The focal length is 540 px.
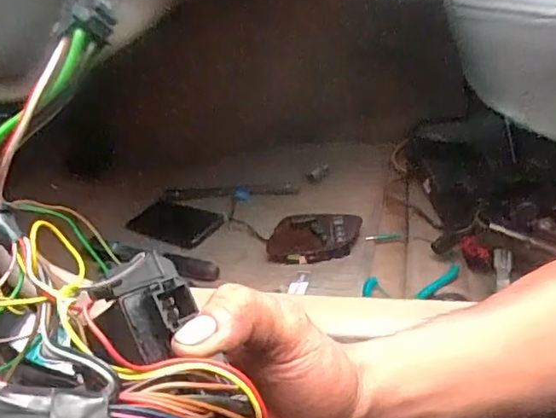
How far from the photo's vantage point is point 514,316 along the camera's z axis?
309 mm

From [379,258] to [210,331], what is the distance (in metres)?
0.571

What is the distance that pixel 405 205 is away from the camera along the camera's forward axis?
33.13 inches

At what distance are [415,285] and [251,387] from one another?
558mm

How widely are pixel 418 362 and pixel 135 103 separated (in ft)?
2.322

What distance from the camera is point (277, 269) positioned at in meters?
0.771

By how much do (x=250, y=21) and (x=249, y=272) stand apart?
375mm

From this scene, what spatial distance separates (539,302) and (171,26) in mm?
617

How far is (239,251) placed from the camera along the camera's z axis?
82.0 cm

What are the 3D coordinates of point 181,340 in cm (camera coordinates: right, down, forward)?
(-3.8, 5.2, 21.1)

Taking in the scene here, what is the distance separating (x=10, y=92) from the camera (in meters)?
0.471

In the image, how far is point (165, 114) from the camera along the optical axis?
91.3 centimetres

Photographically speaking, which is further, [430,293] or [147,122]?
[147,122]

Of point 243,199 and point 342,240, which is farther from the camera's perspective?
point 243,199

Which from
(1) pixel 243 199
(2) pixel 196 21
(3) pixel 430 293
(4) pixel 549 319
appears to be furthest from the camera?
(1) pixel 243 199

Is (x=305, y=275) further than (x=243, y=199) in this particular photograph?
No

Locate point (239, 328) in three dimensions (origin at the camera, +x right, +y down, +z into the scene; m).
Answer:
(-0.015, 0.048, 0.215)

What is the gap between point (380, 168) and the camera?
0.940 m

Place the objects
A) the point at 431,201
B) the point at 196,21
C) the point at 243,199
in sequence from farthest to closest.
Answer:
the point at 243,199 > the point at 431,201 > the point at 196,21

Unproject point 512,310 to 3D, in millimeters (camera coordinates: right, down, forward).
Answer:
(143, 62, 316)

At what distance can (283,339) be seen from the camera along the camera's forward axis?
230 mm

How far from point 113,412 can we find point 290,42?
822 mm

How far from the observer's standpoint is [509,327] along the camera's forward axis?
0.301 m
